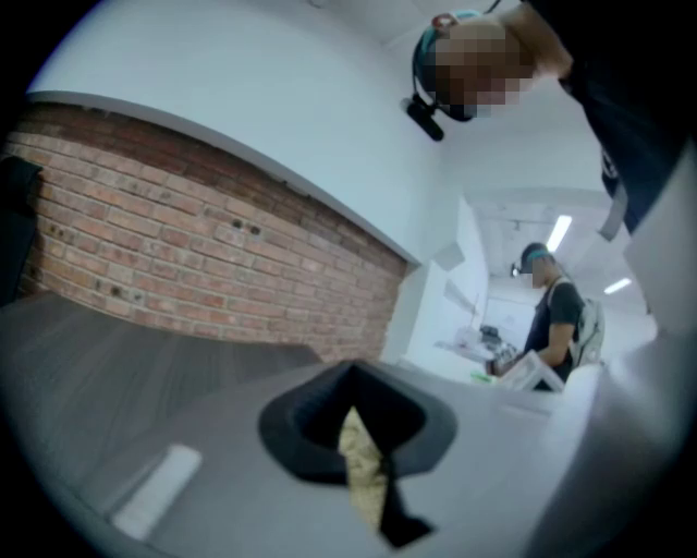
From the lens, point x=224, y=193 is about 0.452 m away.
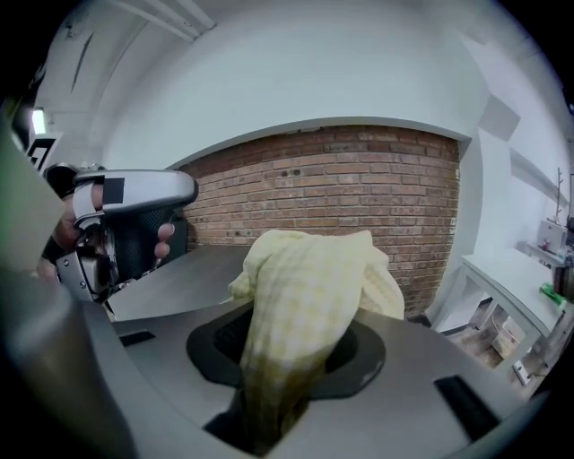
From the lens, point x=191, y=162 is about 0.850 m away.
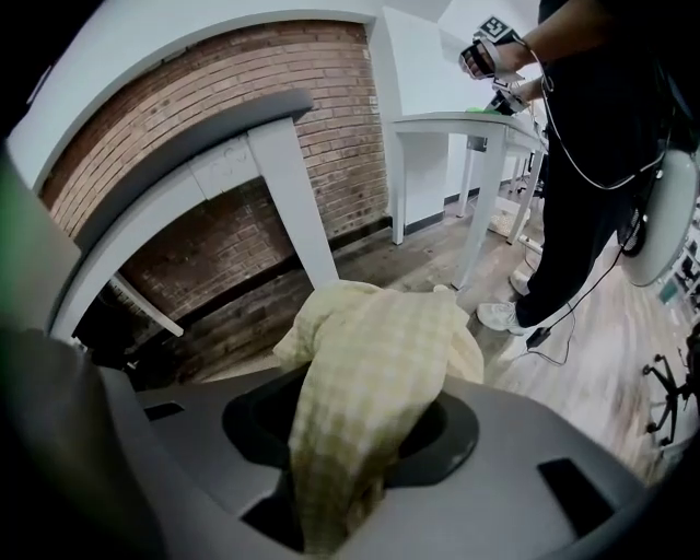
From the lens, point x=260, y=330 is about 0.796 m away.
